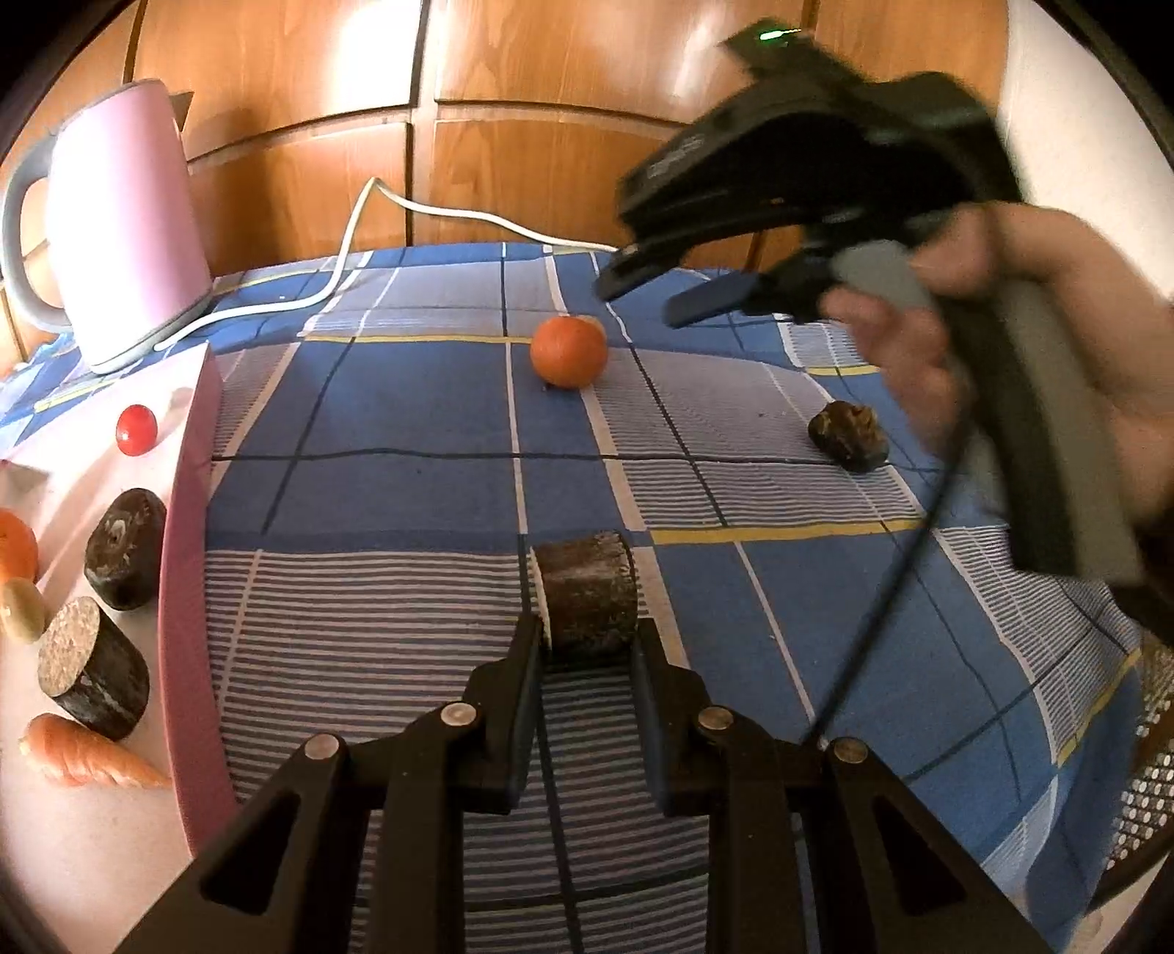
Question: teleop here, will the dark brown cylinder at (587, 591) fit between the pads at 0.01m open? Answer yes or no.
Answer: no

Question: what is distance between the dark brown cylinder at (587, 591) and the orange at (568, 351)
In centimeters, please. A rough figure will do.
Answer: About 14cm.

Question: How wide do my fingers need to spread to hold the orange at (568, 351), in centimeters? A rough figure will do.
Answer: 4cm or so.

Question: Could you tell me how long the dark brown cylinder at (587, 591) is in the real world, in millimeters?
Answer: Approximately 35mm.

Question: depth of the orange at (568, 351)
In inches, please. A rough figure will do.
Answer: Approximately 8in.

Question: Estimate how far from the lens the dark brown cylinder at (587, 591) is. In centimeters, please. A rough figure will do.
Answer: 11cm or so.

